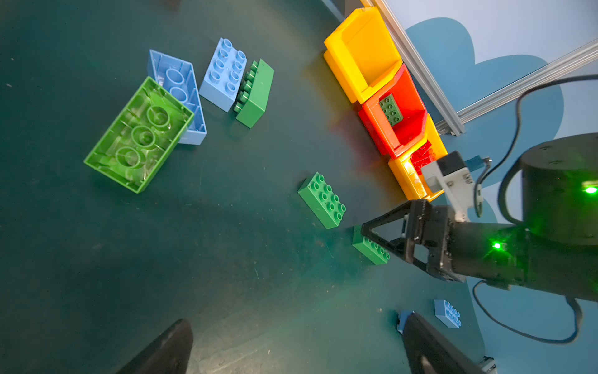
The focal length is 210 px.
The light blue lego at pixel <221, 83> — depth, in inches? 8.0 in
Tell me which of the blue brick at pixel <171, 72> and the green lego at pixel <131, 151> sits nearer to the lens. the green lego
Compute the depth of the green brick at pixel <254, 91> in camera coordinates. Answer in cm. 21.1 cm
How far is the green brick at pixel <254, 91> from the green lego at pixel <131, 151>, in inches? 4.8 in
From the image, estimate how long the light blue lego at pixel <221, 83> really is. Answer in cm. 6.4 cm
